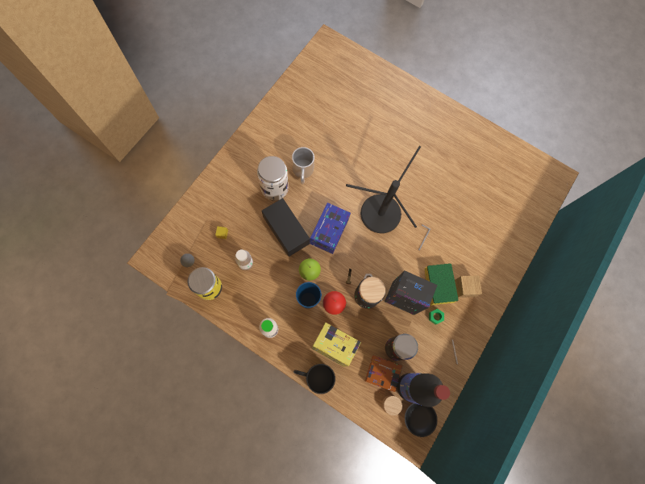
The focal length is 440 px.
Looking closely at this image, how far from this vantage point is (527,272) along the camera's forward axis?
5.235ft

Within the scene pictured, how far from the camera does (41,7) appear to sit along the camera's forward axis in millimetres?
1464

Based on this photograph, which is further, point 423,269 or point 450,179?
point 450,179

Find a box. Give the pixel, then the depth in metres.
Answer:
(330,228), 1.291 metres

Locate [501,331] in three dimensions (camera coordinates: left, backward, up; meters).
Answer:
(-0.596, -1.477, -0.299)

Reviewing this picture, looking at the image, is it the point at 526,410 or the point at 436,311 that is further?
the point at 436,311

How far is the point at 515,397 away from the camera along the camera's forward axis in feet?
3.670

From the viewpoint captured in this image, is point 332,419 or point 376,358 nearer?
point 376,358

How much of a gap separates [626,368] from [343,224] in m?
1.740

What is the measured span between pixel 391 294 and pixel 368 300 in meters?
0.071

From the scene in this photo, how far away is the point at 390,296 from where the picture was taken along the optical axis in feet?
3.969

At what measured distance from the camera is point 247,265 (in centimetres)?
126.2

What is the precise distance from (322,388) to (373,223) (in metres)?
0.503

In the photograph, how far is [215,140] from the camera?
92.56 inches

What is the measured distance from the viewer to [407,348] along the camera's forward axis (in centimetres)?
114.7

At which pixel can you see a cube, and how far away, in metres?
[468,286], 1.271 metres

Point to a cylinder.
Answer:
(392, 405)

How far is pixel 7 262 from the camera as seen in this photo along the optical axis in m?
2.126

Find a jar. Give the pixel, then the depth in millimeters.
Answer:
(272, 177), 1240 millimeters

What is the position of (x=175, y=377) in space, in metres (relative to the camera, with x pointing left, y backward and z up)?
(0.668, -2.017, -0.613)

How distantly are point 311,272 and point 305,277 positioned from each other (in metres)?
0.025
